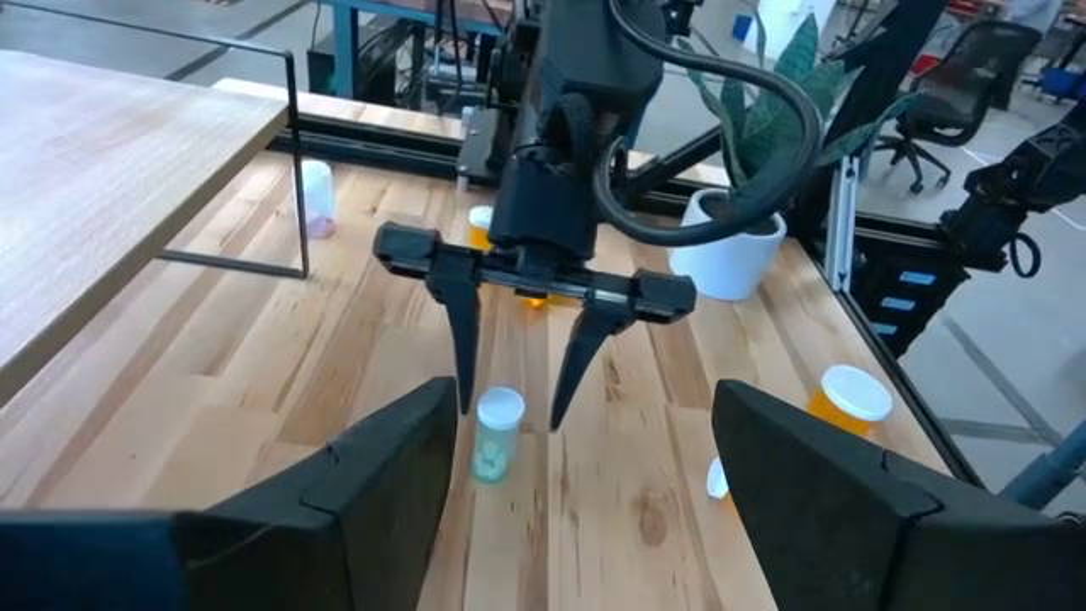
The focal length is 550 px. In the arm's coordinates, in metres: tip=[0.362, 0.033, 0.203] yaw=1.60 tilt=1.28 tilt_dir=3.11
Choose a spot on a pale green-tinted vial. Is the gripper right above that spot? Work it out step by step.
Pale green-tinted vial: at (498, 431)
Spot straight below the gripper: below the image
Error right in the image ~ -0.010 m
Error up in the image ~ 0.131 m
Image right, in the arm's axes = (cos(yaw), sin(yaw)) = (cos(1.60), sin(1.60)) = (-0.029, 1.000)
Image up, in the arm's axes = (-sin(yaw), cos(yaw)) = (-1.000, -0.029)
Move = error right * image right + error up * image up = -0.010 * (-0.029, 1.000) + 0.131 * (-1.000, -0.029) = (-0.131, -0.014) m
New position = tip + move = (0.362, 0.033) + (-0.131, -0.014) = (0.231, 0.019) m
Length of the move = sqrt((-0.131)**2 + (-0.014)**2) = 0.132 m
Lined up (within 0.02 m)? 0.132 >= 0.02, so no
